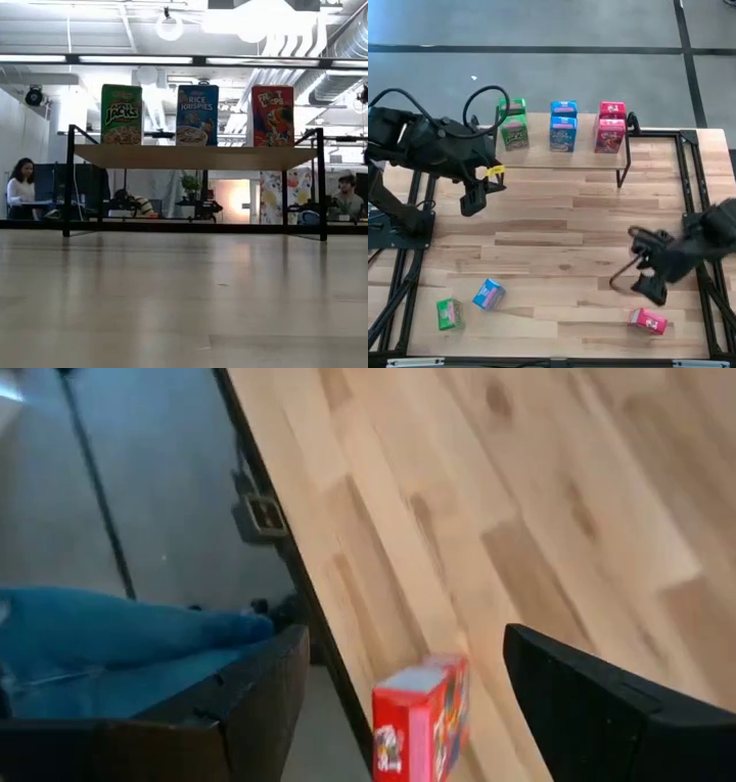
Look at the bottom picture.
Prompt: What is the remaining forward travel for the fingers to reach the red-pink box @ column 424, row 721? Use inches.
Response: Around 3.7 inches

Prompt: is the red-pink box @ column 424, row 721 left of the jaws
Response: No

